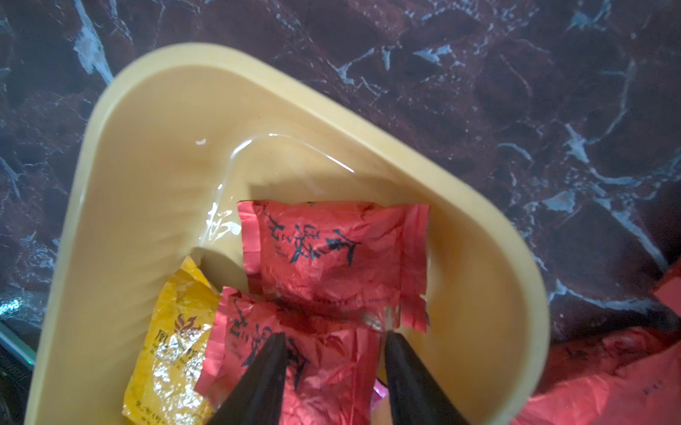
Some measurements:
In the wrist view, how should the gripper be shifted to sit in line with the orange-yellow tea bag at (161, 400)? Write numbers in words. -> Ten centimetres to the left; seven centimetres down
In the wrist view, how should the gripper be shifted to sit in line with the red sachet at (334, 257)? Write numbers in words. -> Zero centimetres to the left; two centimetres up
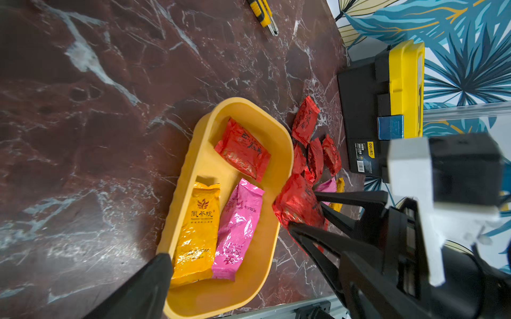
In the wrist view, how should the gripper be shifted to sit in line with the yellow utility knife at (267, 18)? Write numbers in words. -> Two centimetres to the right; fifteen centimetres up
